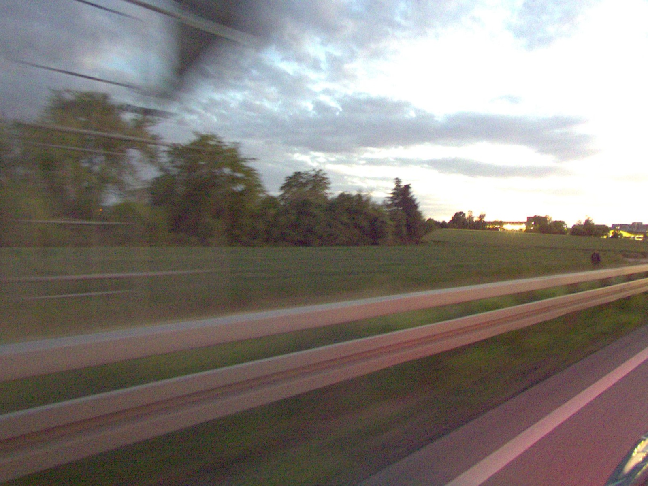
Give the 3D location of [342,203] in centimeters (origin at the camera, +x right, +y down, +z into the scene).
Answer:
(219, -456, 4775)

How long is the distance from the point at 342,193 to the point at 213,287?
38121mm

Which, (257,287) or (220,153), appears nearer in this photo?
(257,287)

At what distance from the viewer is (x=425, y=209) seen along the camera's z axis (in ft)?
192

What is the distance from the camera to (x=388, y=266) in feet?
65.5

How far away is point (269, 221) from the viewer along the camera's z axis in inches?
1641

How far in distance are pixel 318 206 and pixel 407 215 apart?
699 inches

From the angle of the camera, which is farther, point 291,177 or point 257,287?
point 291,177

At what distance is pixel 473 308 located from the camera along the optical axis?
8.86 m

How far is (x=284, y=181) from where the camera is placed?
226ft

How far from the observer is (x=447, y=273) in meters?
20.1

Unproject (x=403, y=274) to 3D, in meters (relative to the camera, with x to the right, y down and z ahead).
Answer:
(3.74, 1.42, 18.75)

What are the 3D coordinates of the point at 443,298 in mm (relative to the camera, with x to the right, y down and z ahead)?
(3787, 1688, 12714)

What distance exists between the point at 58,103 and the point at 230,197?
36258 mm

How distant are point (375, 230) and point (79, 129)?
4908 centimetres

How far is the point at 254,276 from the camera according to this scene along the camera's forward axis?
14576 mm

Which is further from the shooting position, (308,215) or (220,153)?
(308,215)

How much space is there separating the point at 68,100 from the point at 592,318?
9489mm

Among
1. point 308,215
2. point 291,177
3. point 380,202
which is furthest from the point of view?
point 291,177

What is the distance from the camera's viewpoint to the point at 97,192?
3589 cm

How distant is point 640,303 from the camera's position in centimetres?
951

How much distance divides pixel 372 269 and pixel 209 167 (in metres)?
26.1

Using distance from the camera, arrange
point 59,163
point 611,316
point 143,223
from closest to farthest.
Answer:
point 611,316 < point 143,223 < point 59,163
